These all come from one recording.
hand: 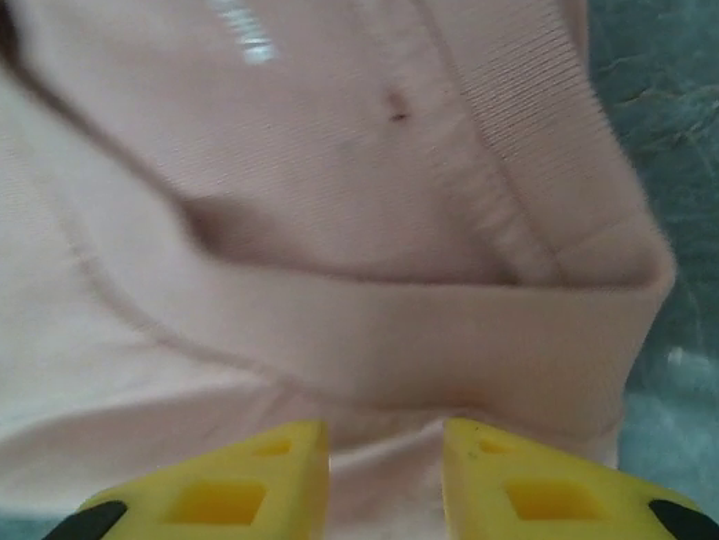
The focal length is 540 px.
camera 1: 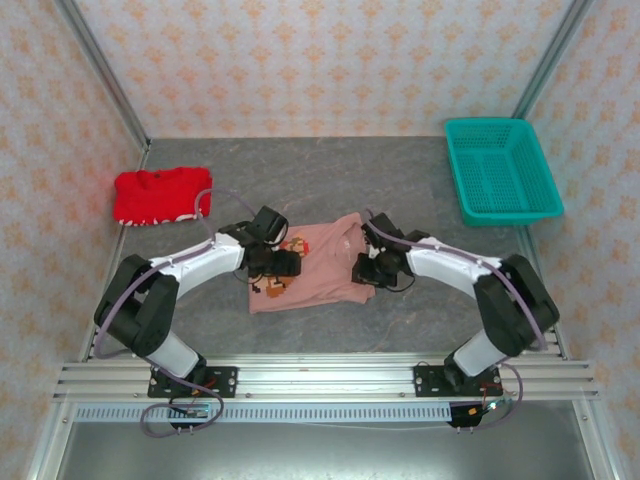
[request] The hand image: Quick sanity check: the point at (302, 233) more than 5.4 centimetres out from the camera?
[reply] yes
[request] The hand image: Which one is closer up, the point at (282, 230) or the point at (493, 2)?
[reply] the point at (493, 2)
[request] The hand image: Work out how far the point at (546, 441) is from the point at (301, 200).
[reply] roughly 6.7 centimetres
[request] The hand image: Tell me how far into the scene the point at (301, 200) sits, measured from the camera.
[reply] roughly 10.3 centimetres
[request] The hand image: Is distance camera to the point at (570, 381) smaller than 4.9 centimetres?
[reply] no
